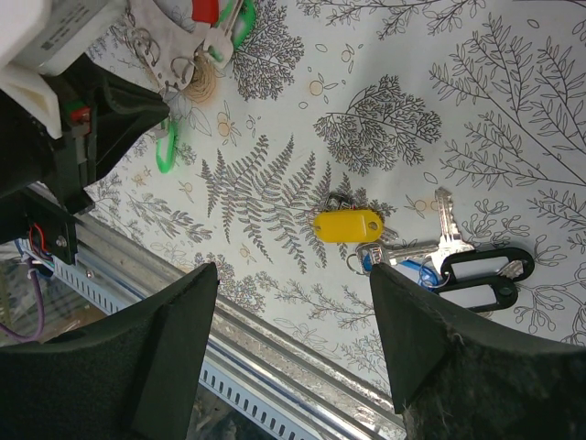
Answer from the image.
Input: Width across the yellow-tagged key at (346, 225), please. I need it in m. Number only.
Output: 0.022
